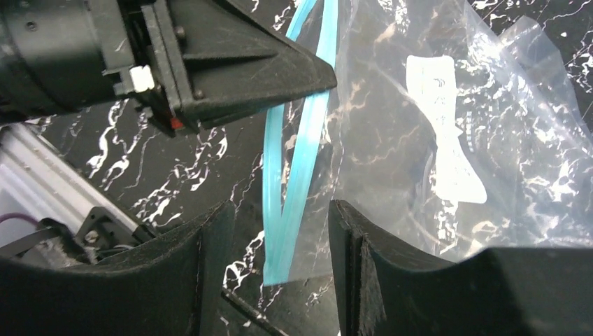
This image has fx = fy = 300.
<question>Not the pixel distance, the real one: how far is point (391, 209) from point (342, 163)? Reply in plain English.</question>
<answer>Looks like 3.0 in.</answer>
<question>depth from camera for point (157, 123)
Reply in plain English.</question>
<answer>5.5 in, roughly.</answer>
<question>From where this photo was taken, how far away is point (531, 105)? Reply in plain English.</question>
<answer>Maybe 11.7 in.</answer>
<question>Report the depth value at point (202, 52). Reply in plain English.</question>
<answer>Looks like 5.3 in.</answer>
